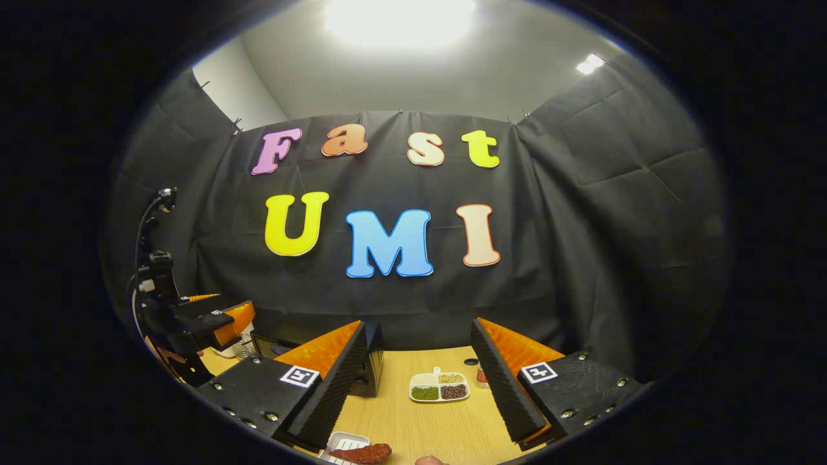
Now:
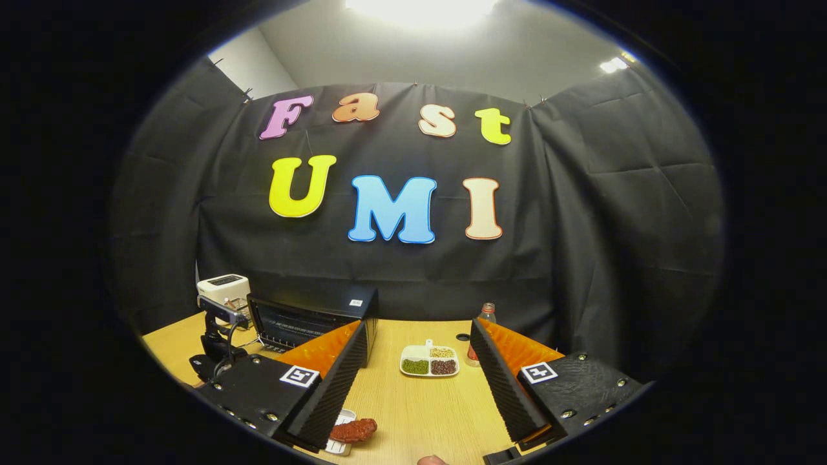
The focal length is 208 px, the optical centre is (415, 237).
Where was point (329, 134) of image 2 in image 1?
[320, 169]
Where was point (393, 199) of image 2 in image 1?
[388, 233]
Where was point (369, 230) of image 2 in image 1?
[367, 266]
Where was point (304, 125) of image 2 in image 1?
[295, 160]
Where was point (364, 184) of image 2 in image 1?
[358, 220]
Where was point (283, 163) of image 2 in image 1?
[277, 201]
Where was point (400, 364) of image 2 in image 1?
[409, 392]
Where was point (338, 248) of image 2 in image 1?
[337, 285]
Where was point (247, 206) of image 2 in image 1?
[244, 244]
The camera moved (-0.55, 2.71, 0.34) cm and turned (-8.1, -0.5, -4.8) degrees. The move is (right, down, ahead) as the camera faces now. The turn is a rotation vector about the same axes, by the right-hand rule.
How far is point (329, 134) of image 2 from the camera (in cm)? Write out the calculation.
Same point in image 1: (320, 169)
Lens distortion: too large to triangulate
Depth: about 80.2 cm
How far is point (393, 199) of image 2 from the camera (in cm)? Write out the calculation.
Same point in image 1: (388, 233)
Lens distortion: small
With the camera's turn undone = (388, 233) rotated by (8.1, 0.5, 4.8) degrees = (391, 201)
Shift in x = 391 - 393 = -2 px, too small to triangulate
Depth: about 80.1 cm
